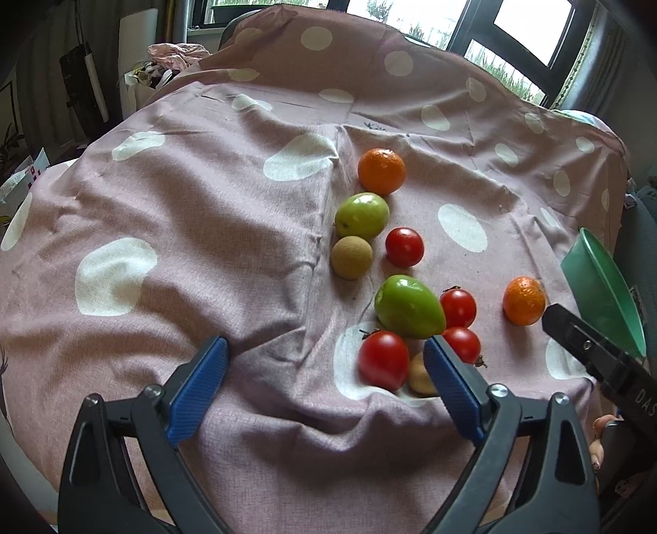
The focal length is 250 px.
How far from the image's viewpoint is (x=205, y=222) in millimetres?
147

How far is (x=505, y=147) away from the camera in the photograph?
42.8 cm

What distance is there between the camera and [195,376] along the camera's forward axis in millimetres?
77

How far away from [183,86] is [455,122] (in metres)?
0.543

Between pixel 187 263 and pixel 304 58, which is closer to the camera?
pixel 187 263

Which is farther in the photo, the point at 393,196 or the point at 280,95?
the point at 280,95

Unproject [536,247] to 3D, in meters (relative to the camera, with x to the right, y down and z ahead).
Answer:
(0.249, -0.026, 0.226)

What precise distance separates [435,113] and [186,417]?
21.97 inches

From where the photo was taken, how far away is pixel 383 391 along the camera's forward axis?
10.4 centimetres

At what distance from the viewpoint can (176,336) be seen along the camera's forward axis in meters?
0.110

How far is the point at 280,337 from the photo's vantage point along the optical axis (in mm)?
103

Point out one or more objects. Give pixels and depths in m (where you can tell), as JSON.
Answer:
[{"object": "green bowl", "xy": [604, 288]}, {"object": "spotted cloth", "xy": [185, 230], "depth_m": 0.151}]

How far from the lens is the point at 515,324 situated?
0.170 metres

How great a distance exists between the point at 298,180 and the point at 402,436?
174 mm

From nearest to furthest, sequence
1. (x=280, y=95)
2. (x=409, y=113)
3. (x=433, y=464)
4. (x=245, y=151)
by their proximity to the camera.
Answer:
(x=433, y=464), (x=245, y=151), (x=280, y=95), (x=409, y=113)

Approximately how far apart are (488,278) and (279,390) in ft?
0.685

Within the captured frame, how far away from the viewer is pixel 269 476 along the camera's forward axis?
0.255 feet

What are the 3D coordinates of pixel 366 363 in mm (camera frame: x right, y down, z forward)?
(18, 46, 116)
